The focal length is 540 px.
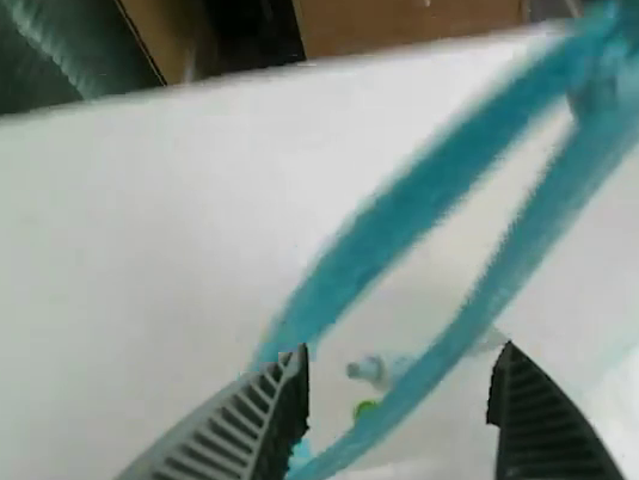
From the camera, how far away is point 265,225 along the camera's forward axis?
0.34 meters

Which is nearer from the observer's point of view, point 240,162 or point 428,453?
point 428,453

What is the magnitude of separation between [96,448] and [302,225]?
16.8cm

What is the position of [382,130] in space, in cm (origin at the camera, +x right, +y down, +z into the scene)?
(4.2, -7.2, 35.8)

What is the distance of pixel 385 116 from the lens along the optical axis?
0.36m

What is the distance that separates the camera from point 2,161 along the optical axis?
0.39 m

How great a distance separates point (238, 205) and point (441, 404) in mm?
171

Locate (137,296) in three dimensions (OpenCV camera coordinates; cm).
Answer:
(-10.9, 3.4, 32.8)

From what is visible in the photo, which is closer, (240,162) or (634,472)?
(634,472)

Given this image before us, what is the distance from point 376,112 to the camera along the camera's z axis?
36.5cm

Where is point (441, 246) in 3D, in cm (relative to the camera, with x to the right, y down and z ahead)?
(7.1, 0.4, 31.7)

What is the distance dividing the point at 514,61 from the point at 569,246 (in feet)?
0.46

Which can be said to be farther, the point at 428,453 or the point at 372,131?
the point at 372,131

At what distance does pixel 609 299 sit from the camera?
292 millimetres

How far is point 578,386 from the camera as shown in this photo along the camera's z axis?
27.3cm

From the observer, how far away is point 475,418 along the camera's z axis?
27.3 centimetres

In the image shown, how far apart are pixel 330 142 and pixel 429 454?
7.83 inches

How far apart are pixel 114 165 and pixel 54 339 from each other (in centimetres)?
12.2

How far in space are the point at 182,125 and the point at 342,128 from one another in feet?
0.37

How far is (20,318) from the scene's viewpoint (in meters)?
0.33

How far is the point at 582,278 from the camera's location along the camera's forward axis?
0.30 meters
